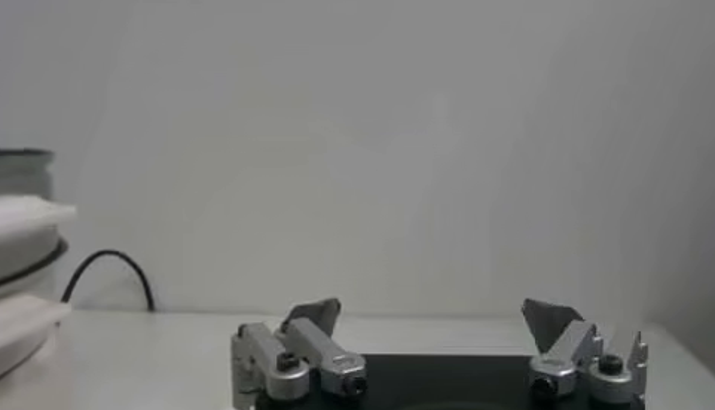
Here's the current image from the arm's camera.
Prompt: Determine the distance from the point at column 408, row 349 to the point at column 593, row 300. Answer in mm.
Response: 242

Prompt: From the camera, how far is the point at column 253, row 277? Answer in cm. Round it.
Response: 63

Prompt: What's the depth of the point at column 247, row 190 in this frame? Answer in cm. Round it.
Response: 61

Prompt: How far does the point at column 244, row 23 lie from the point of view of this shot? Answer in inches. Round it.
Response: 23

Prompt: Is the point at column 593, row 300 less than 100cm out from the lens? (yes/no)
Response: yes

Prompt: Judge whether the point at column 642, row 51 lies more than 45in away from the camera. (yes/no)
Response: no

